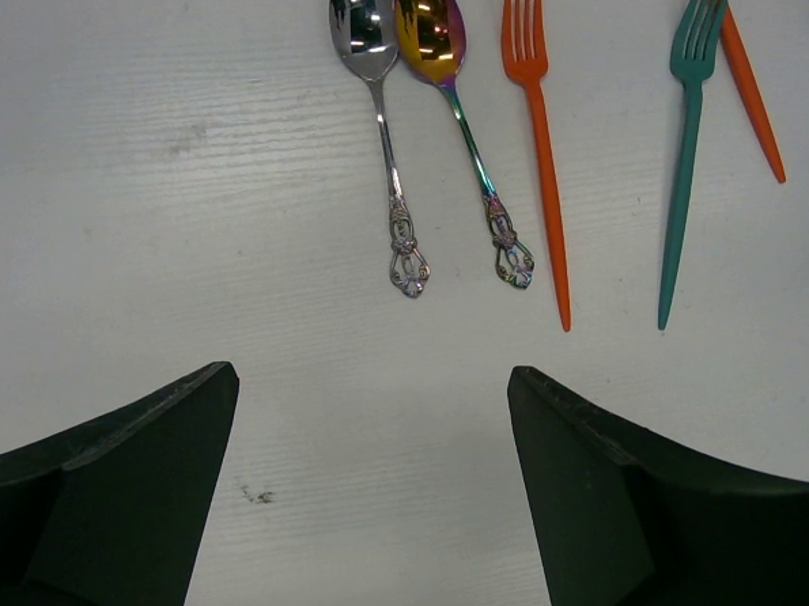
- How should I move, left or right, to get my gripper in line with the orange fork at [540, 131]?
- Looks like right.
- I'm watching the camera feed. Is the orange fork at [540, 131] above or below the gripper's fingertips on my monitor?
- The orange fork at [540, 131] appears above the gripper's fingertips in the photo.
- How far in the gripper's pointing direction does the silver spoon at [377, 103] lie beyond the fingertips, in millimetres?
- About 169 mm along the axis.
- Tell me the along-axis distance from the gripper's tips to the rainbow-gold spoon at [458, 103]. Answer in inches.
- Around 6.7 in forward.
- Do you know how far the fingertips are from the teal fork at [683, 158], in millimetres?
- 227 mm in a straight line.
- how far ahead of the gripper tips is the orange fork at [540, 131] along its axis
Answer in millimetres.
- Estimated 162 mm.
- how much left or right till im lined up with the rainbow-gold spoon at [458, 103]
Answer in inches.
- Estimate: 1.5 in right.
